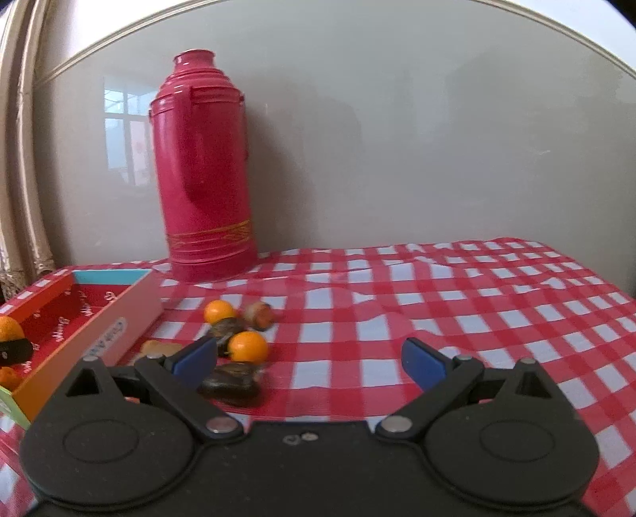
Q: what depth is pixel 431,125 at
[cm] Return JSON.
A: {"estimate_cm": 46.7}
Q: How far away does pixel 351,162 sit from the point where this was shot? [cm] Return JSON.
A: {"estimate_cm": 50.3}
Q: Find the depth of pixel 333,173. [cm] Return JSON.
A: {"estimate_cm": 51.2}
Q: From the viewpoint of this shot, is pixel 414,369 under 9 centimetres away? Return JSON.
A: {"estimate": false}
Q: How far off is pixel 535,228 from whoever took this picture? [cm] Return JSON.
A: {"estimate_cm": 51.0}
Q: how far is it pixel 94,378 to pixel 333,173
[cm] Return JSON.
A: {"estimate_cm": 50.0}
